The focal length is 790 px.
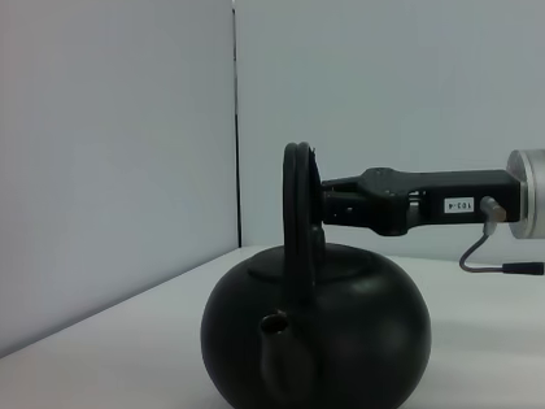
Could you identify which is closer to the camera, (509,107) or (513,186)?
(513,186)

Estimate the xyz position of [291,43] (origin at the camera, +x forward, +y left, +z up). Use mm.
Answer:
(924, -22, 189)

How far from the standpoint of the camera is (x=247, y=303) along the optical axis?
0.452 meters

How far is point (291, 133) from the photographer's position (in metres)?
0.947

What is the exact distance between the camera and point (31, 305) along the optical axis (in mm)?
656

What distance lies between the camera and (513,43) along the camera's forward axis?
82.1cm

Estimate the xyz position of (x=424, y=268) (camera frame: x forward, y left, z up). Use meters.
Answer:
(0.860, -0.165, -0.069)

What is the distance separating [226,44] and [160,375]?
18.87 inches

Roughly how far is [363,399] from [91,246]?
364 millimetres

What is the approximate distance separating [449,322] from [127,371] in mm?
273

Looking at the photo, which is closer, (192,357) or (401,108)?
(192,357)

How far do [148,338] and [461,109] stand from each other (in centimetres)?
42.3

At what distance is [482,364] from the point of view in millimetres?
577

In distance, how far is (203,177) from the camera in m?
0.902

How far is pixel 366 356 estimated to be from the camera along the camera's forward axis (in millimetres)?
437

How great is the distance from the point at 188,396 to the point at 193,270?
0.355 m

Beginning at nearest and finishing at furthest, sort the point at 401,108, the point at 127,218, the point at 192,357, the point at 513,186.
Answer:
the point at 513,186 → the point at 192,357 → the point at 127,218 → the point at 401,108

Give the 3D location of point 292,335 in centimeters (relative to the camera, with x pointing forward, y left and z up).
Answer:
(42.3, -1.1, -7.0)

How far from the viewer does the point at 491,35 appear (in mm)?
828

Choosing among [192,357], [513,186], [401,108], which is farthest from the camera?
[401,108]

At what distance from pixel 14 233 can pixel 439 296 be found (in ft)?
1.271

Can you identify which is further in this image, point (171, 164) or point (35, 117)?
point (171, 164)

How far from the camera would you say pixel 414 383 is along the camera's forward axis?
45.7cm
